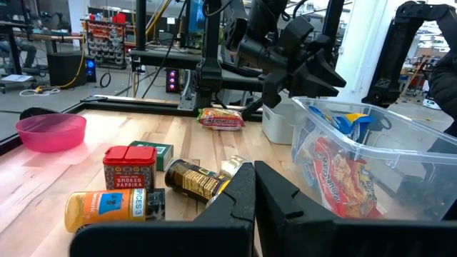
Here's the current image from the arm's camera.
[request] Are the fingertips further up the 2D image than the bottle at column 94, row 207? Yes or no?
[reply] Yes.
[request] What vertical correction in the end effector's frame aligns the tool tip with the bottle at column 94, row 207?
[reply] You'd move 121 millimeters down.
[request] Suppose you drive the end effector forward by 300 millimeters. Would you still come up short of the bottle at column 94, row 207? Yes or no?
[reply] No.
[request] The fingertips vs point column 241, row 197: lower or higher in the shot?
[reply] The fingertips are higher in the shot.
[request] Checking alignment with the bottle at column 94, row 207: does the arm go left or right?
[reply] The bottle at column 94, row 207 lies to the gripper's left.
